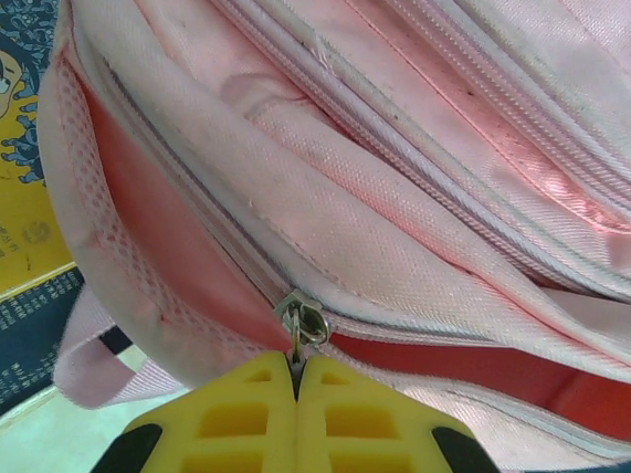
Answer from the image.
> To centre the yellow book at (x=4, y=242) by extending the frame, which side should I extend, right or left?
Left
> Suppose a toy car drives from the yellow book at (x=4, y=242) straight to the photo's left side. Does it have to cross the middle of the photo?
No
